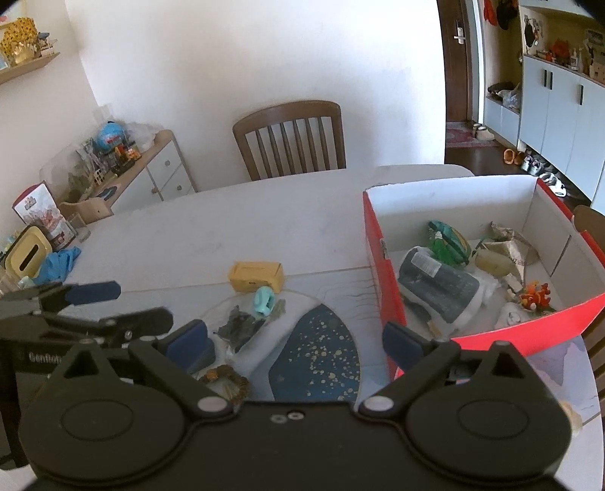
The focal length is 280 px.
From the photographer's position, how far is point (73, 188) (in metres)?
0.80

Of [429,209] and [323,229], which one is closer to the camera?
[429,209]

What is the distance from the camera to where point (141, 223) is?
2.087ft

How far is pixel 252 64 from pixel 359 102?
49.3 cm

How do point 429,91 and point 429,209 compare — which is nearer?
point 429,209

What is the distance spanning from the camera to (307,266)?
0.42 metres

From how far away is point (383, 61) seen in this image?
94.1cm

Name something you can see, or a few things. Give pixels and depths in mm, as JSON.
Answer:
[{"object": "red box", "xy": [488, 334], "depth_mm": 171}]

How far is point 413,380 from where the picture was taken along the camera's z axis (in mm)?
65

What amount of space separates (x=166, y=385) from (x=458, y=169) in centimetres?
64.8

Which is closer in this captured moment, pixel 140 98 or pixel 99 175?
pixel 99 175

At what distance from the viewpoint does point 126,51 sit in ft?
2.79

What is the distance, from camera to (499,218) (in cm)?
34.3

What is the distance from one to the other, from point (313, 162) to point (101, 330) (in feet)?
3.97

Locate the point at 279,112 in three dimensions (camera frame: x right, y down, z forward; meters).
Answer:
(-0.068, -0.601, 1.060)

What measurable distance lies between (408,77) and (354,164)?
1.689 feet

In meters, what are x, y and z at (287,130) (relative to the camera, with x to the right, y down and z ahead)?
(-0.037, -0.552, 1.145)

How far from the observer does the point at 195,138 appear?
1208 millimetres
